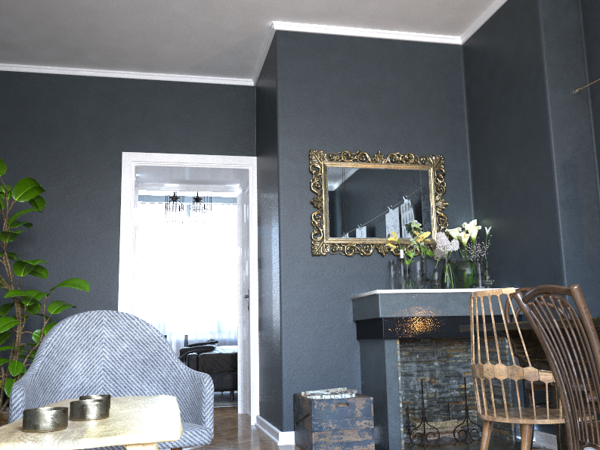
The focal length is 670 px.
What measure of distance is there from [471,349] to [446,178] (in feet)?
8.36

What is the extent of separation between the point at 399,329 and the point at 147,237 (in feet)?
21.7

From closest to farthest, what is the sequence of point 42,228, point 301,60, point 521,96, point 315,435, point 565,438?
point 565,438 → point 315,435 → point 521,96 → point 301,60 → point 42,228

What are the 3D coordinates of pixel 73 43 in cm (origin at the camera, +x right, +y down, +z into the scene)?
(-176, -142, 528)

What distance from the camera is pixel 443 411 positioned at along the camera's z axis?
15.4ft

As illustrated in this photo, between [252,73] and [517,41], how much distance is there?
2402mm

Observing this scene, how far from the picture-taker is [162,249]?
1014 centimetres

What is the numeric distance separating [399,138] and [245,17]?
4.71ft

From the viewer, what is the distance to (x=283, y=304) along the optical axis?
464 centimetres

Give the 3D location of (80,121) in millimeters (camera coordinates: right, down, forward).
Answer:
(-1847, -873, 5708)

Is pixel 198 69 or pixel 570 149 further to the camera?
pixel 198 69

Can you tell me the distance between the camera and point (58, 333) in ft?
7.83

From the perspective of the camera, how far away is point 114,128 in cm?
576

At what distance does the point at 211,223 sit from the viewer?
407 inches

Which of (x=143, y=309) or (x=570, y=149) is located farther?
(x=143, y=309)

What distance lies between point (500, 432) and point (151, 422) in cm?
372

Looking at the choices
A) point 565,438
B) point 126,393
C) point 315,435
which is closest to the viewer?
point 126,393

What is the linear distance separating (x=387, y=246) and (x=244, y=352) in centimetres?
234

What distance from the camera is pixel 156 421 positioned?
1.19 metres

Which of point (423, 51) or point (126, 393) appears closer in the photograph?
point (126, 393)

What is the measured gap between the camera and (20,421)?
1281mm

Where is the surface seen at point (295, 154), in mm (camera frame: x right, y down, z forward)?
(-35, -508, 4840)

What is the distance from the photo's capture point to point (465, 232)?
5.00 meters
